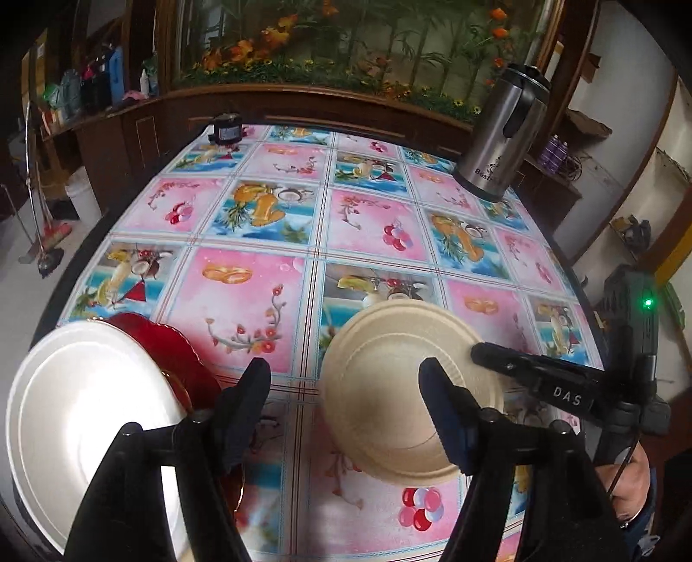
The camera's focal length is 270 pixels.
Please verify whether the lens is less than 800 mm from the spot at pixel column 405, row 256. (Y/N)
Y
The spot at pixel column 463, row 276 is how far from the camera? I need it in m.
From the viewpoint of this photo, the spot at pixel column 463, row 276 is 0.32 m away.
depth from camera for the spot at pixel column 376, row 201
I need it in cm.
The distance between the lens and the spot at pixel column 376, row 201 is 38 cm.
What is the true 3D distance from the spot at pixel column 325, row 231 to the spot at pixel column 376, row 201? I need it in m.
Taking depth into account, the spot at pixel column 325, row 231 and the spot at pixel column 376, row 201 are 0.11 m apart.
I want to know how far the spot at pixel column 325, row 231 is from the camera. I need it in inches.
The z-distance from the camera to the spot at pixel column 325, row 231 is 13 in.
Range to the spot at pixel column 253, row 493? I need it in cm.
Along the camera's viewing axis, the spot at pixel column 253, row 493 is 14 cm out.
